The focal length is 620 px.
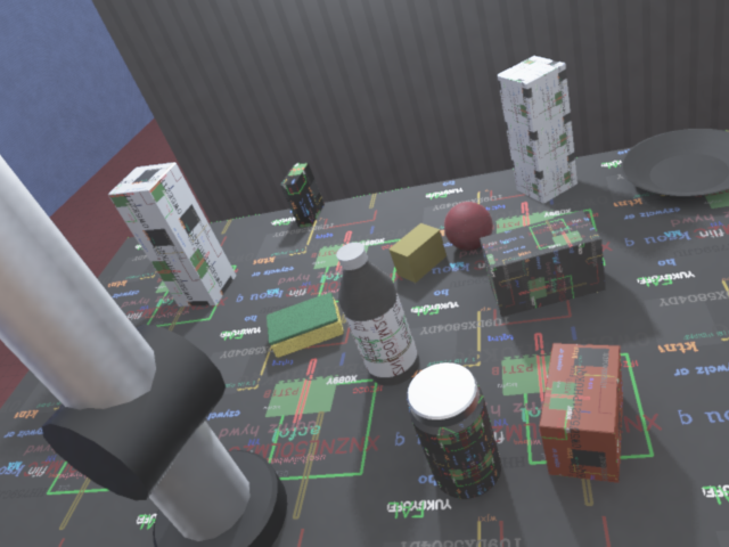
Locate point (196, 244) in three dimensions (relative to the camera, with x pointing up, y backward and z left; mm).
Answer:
(43, -925, 247)

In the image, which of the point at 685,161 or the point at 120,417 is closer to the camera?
the point at 120,417

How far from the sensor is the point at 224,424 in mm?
756

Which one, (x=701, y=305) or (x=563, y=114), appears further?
(x=563, y=114)

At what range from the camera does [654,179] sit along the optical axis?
87.7cm

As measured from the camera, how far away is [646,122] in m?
1.241

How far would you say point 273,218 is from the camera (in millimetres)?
1128

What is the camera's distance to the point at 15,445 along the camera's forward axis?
33.21 inches

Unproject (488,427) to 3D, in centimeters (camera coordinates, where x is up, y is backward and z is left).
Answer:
(-13.7, -54.5, -11.0)

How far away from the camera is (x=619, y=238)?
0.806 metres

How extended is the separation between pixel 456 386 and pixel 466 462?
7.0cm

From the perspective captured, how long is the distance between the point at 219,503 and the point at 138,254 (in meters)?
0.701

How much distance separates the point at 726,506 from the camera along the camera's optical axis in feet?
1.654

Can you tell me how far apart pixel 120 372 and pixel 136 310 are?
567 millimetres

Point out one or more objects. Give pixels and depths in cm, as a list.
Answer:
- sponge [303, 325]: 81.2 cm
- box [583, 411]: 53.0 cm
- jar [455, 430]: 51.8 cm

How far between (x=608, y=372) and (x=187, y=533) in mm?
421

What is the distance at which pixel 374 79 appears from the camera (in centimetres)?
127.0

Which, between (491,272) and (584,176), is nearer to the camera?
(491,272)
